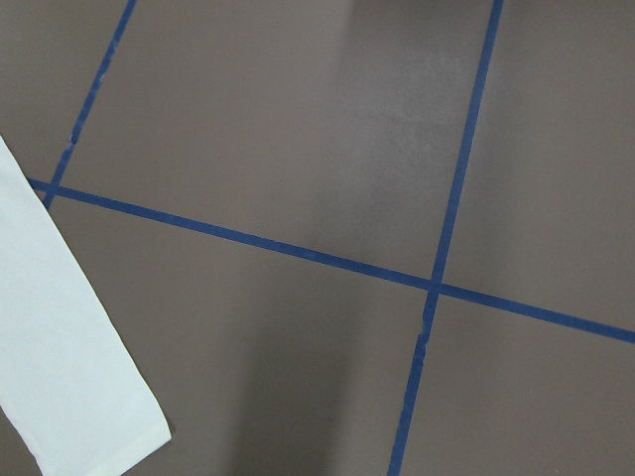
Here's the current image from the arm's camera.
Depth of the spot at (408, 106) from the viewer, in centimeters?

Maybe 46.8 cm.

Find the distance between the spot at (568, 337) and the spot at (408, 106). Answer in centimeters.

My estimate is 26.4 cm.

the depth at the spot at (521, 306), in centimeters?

Roughly 41.4 cm.

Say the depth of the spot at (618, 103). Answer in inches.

Maybe 17.7 in.

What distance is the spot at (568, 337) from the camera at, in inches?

Its depth is about 15.9 in.

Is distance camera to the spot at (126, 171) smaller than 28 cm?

no

